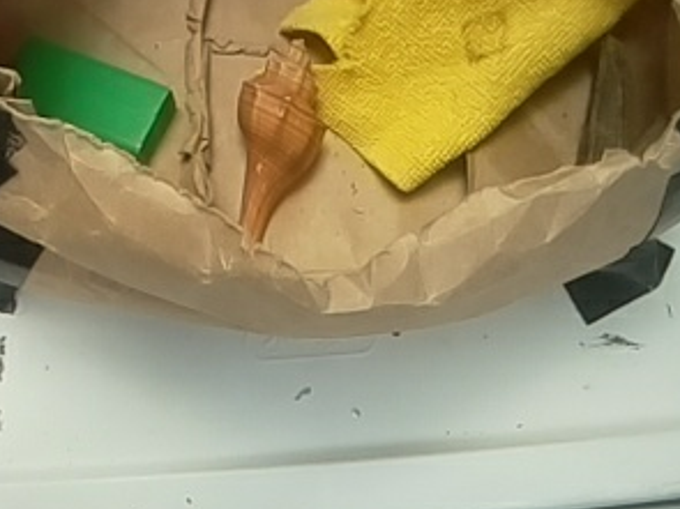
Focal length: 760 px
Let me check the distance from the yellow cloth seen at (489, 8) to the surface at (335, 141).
8cm.

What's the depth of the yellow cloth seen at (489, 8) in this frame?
30cm.

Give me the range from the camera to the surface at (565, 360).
31cm.

